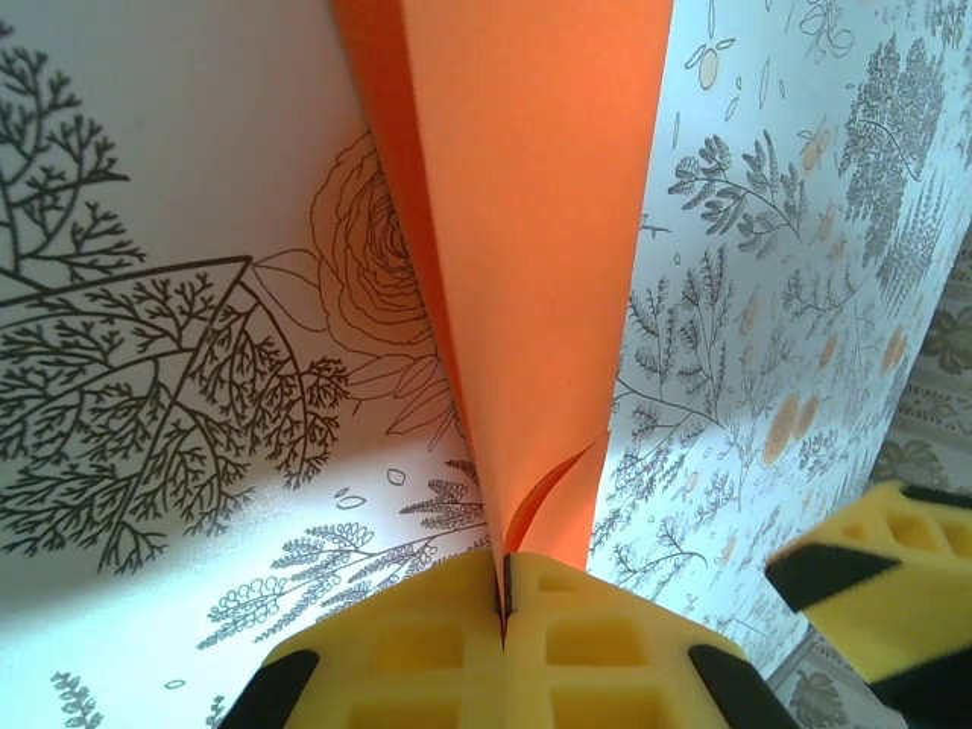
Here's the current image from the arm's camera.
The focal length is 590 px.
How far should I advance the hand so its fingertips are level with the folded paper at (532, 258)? about 0.049 m
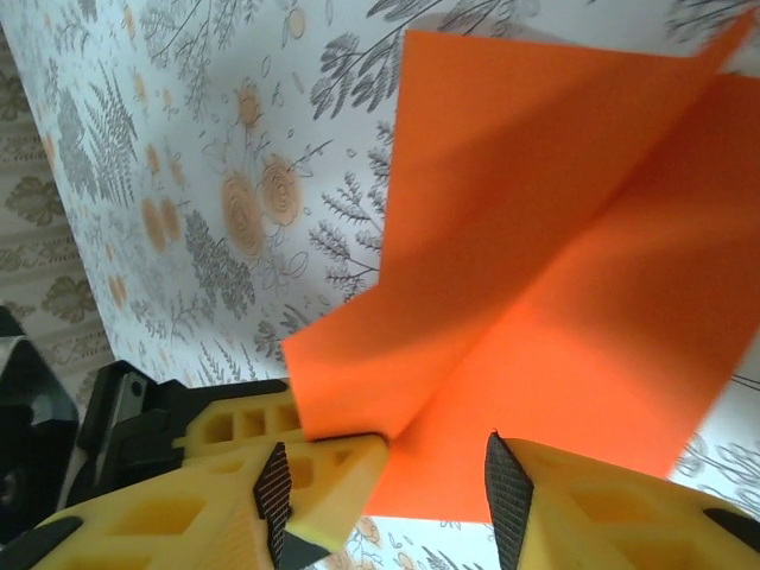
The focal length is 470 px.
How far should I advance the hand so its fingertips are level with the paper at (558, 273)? about 0.031 m
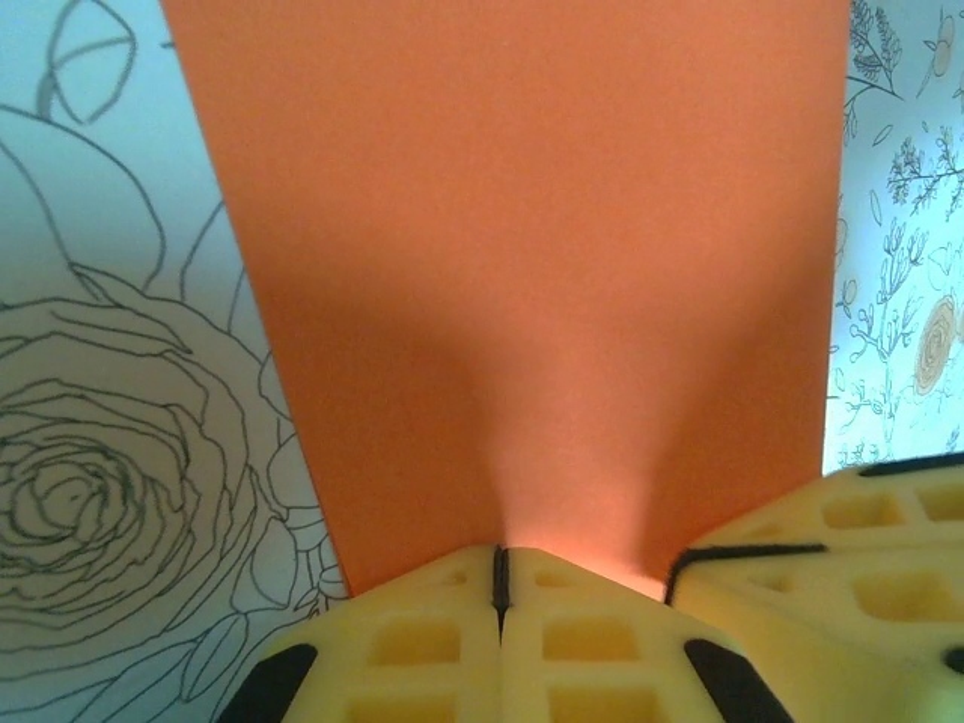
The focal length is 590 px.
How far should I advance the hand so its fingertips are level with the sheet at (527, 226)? about 0.012 m
